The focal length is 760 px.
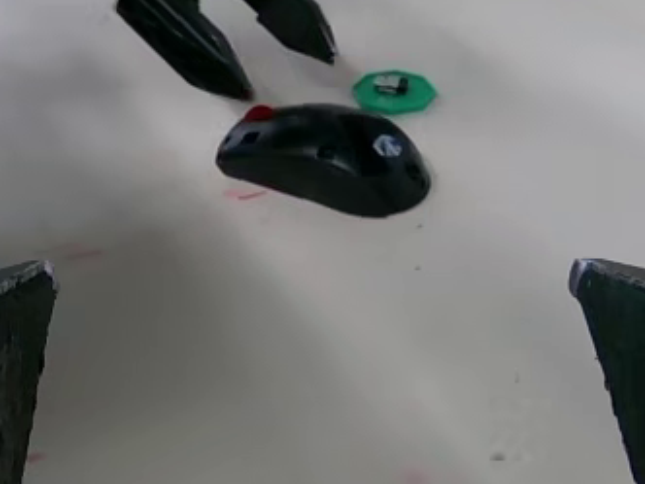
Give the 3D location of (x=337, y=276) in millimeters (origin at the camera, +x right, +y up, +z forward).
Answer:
(5, -15, 327)

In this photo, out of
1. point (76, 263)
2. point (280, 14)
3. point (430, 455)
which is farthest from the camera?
point (280, 14)

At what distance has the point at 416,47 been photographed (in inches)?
19.15

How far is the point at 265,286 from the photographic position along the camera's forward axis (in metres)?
0.323

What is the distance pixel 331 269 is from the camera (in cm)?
33.1

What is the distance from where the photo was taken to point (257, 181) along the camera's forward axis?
0.373 meters

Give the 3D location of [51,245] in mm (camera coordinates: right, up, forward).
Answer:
(-126, -2, 343)

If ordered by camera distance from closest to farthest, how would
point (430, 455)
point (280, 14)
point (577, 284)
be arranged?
point (577, 284) → point (430, 455) → point (280, 14)

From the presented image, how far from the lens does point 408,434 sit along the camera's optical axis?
0.262 m

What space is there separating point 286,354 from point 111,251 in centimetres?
10.4

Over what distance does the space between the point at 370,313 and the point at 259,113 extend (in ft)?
0.413

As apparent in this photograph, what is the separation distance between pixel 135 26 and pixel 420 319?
212 mm

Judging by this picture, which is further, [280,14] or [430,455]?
[280,14]

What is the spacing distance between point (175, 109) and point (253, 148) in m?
0.088

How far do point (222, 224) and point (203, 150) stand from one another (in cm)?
6.1

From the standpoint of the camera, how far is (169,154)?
1.302ft

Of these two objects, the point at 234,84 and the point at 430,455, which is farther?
the point at 234,84

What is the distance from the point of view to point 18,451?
0.083m

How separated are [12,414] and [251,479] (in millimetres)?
179

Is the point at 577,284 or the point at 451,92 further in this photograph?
the point at 451,92

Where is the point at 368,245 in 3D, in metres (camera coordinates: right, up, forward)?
(0.019, -0.001, 0.343)

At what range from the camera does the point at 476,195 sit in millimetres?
373

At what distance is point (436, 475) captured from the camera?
9.87 inches
